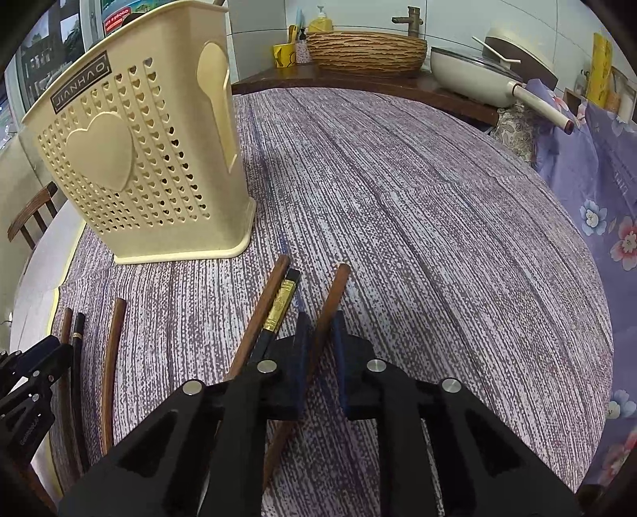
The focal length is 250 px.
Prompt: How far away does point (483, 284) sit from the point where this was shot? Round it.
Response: 0.14 m

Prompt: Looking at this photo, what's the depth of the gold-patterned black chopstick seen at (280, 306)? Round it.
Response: 0.13 m

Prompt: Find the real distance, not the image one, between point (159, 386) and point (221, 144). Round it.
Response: 0.14 m

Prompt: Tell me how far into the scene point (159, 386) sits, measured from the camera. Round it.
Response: 0.10 m

